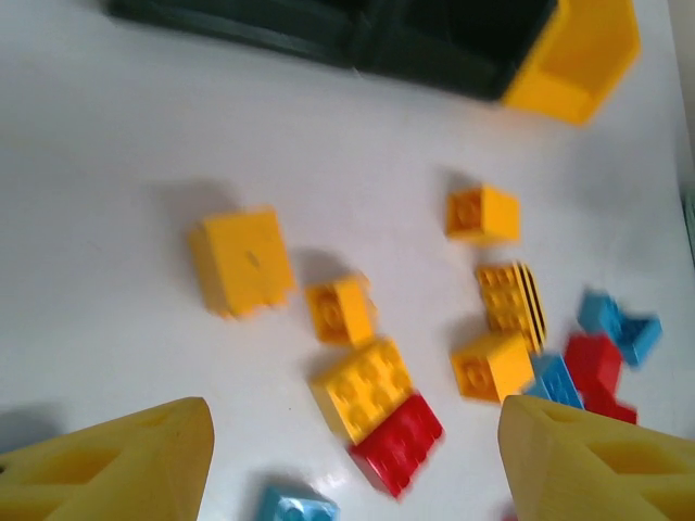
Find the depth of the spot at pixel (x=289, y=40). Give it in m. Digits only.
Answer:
0.200
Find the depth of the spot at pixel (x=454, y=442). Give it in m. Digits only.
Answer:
0.274
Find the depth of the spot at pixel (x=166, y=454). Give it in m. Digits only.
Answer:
0.074
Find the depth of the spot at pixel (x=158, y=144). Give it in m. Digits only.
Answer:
0.193
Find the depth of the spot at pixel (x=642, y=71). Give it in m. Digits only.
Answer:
0.537
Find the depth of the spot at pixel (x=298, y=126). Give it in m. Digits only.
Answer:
0.236
